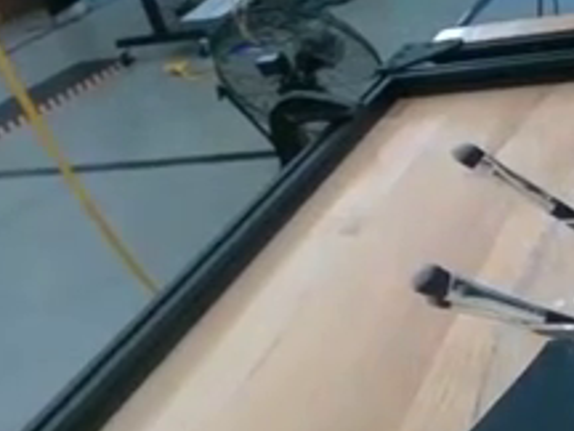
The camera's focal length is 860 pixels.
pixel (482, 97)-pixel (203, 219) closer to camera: pixel (482, 97)
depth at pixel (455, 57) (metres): 0.738
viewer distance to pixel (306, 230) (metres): 0.572
